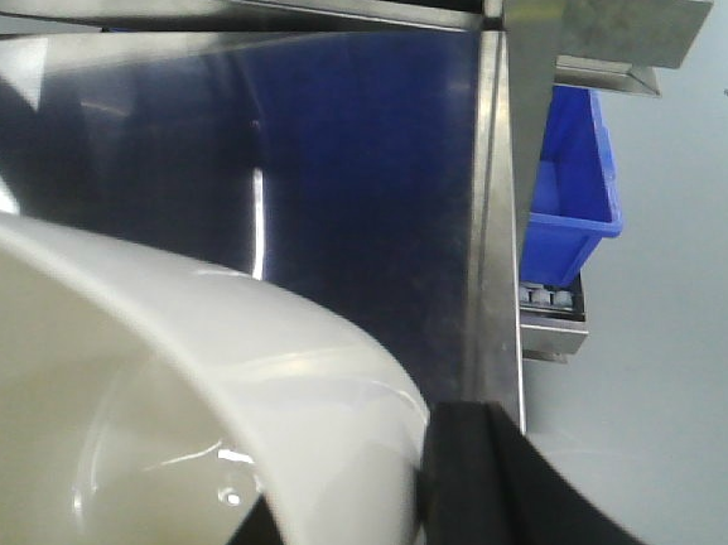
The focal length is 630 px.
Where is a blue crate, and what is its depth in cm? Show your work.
Position in the image: (574, 206)
Opposite edges: (564, 285), (598, 101)
Size in pixels = √((598 - 564)² + (285 - 101)²) = 187 px
Physical size ≈ 28.9 cm
Depth = focal length · physical size / size in pixels = 630 · 28.9 / 187 = 97.4 cm
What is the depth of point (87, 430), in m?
0.173
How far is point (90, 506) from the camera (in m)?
0.174
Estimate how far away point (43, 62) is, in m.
0.476
